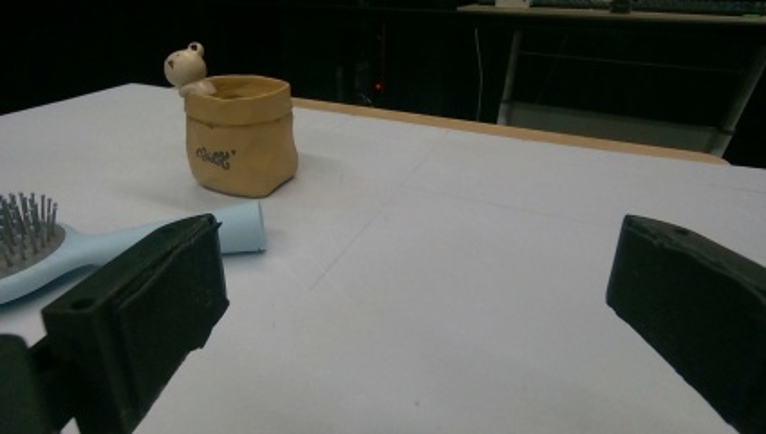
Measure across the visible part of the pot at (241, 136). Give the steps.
Physical size ≈ 7.8 cm
Opposite edges: (186, 139), (292, 135)
Size in pixels = √((292 - 186)² + (139 - 135)²) = 106 px
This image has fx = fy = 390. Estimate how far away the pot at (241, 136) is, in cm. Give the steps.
Distance from the camera = focal length · physical size / size in pixels = 390 · 7.8 / 106 = 28.7 cm
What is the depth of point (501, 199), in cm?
30.0
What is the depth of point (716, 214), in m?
0.279
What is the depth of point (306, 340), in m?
0.184
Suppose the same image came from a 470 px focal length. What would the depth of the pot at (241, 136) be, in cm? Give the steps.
Distance from the camera = focal length · physical size / size in pixels = 470 · 7.8 / 106 = 34.6 cm
